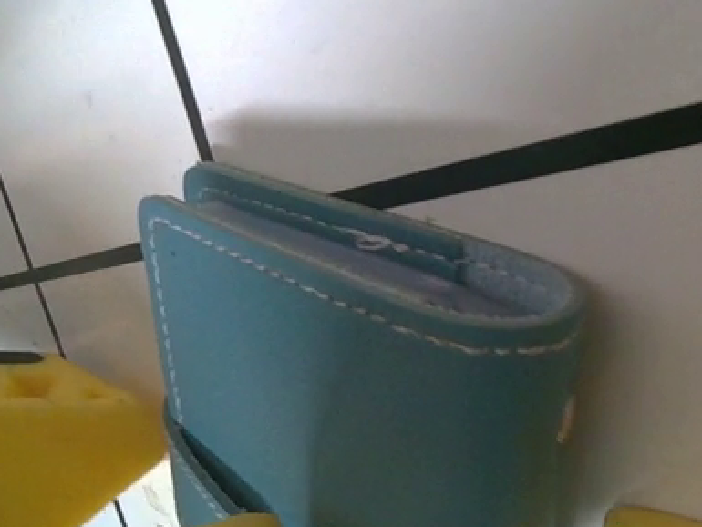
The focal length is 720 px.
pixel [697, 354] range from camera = 2.9 inches
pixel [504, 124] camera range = 3.2 inches
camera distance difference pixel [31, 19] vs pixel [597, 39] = 3.5 inches
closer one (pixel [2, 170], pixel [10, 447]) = pixel [10, 447]
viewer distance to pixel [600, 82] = 2.9 inches
